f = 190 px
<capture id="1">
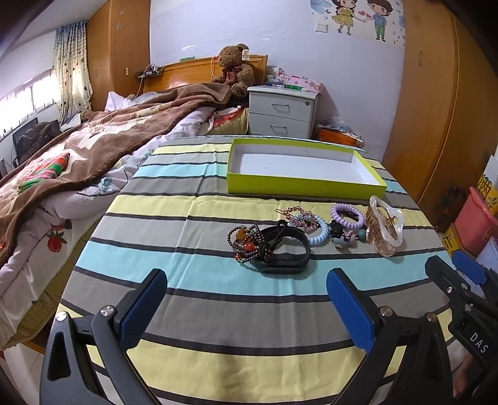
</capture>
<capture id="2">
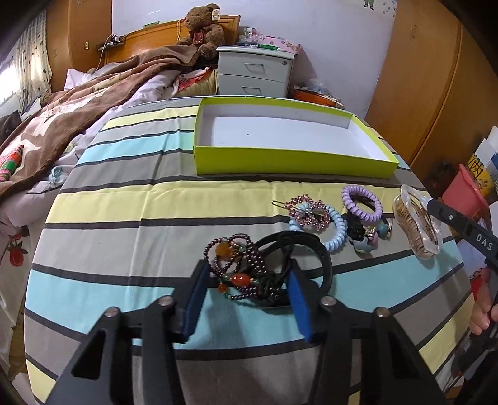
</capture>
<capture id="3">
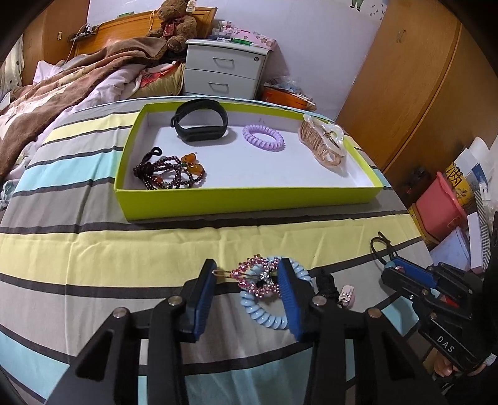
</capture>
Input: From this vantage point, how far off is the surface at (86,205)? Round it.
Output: Around 0.12 m
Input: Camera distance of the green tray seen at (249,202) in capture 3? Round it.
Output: Around 0.15 m
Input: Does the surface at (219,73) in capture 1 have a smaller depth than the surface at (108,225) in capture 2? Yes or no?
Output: No
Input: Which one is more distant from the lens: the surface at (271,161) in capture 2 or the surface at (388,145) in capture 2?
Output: The surface at (388,145) in capture 2
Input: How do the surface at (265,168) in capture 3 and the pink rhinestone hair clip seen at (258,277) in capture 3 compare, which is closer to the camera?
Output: The pink rhinestone hair clip seen at (258,277) in capture 3
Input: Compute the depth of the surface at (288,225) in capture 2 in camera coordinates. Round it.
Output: Around 0.16 m
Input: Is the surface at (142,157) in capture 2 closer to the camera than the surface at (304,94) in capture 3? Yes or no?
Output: Yes
